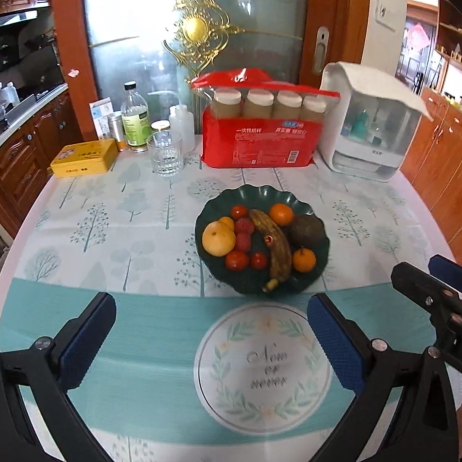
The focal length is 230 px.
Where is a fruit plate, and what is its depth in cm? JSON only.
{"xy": [248, 280], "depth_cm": 34.7}
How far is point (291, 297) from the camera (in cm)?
33.9
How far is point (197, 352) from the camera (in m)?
0.289
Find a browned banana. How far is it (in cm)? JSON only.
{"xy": [275, 240], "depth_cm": 35.9}
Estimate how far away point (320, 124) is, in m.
0.440
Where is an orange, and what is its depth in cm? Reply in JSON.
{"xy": [304, 259], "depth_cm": 34.1}
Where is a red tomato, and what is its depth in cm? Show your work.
Pixel: (236, 260)
Opposite edges: (225, 259), (249, 262)
Apparent span = √((249 - 225)² + (262 - 259)²) = 24 px
Physical span ≈ 3.7 cm
Distance from the camera = focal length · physical span / apparent span = 230 · 3.7 / 24 = 35.5 cm
